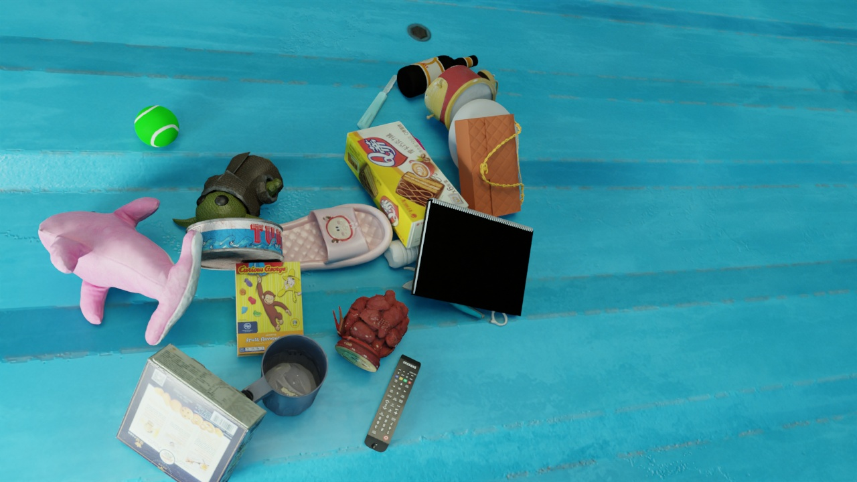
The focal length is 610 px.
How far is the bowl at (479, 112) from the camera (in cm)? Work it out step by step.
Edges: (451, 158), (504, 107)
Actual size ≈ 13.4 cm
Apparent size = √((504 - 451)² + (158 - 107)²) = 74 px
Distance from the camera = focal length × actual size / apparent size = 610 × 13.4 / 74 = 110.5 cm
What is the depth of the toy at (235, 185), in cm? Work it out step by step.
Edges: (183, 227), (259, 156)
Actual size ≈ 15.8 cm
Apparent size = √((259 - 183)² + (227 - 156)²) = 104 px
Distance from the camera = focal length × actual size / apparent size = 610 × 15.8 / 104 = 92.7 cm
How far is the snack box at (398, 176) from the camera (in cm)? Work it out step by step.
Edges: (347, 134), (421, 230)
Actual size ≈ 20.3 cm
Apparent size = √((421 - 347)² + (230 - 134)²) = 121 px
Distance from the camera = focal length × actual size / apparent size = 610 × 20.3 / 121 = 102.3 cm
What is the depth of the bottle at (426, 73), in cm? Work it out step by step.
Edges: (397, 85), (477, 57)
Actual size ≈ 16.9 cm
Apparent size = √((477 - 397)² + (85 - 57)²) = 85 px
Distance from the camera = focal length × actual size / apparent size = 610 × 16.9 / 85 = 121.3 cm
